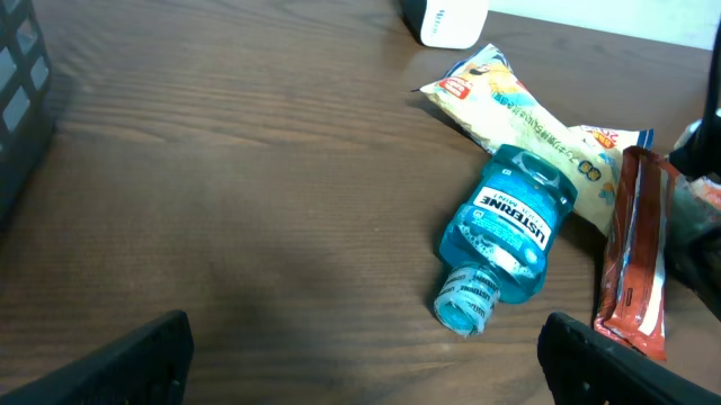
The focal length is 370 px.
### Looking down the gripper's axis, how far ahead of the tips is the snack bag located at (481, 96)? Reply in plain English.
270 millimeters.

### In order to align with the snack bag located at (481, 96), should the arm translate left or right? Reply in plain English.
Confirmed: right.

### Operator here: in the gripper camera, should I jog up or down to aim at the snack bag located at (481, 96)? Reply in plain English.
Head up to aim at the snack bag located at (481, 96).

